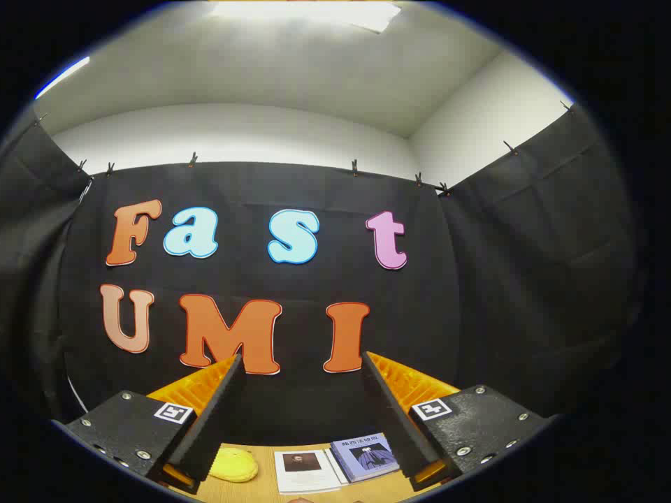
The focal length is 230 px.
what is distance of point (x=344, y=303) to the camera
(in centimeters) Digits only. 84.8
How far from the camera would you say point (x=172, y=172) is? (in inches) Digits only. 33.5
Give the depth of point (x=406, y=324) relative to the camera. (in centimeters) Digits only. 89.2
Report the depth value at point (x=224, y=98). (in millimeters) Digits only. 1408
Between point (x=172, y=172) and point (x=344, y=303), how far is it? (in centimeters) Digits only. 106.6
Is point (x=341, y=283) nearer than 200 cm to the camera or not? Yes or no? Yes.
